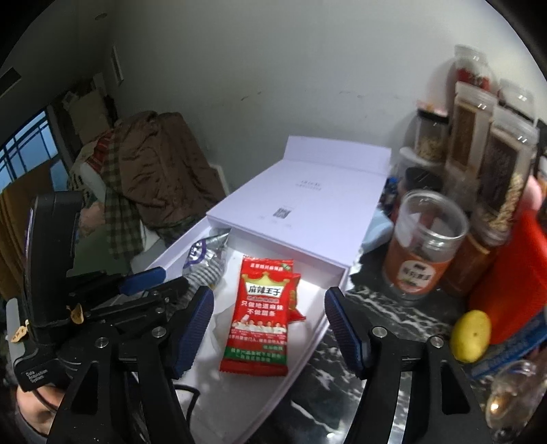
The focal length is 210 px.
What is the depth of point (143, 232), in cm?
67.7
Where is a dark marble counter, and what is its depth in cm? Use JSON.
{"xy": [376, 301], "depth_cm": 22.6}
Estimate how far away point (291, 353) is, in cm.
19.7
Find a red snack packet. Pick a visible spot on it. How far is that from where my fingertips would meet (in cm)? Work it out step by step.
Where the fingertips would meet: pixel (271, 291), depth ≈ 12.9 cm
Red snack packet: pixel (262, 314), depth ≈ 18.9 cm
Forward = object depth - fingertip depth = 18.9 - 12.9 = 6.0 cm
Right of the fingertips ≈ -0.9 cm
Down from the fingertips ≈ 4.1 cm
Total distance = sqrt(forward^2 + right^2 + down^2) = sqrt(6.0^2 + (-0.9)^2 + 4.1^2) = 7.3 cm
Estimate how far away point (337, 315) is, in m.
0.092
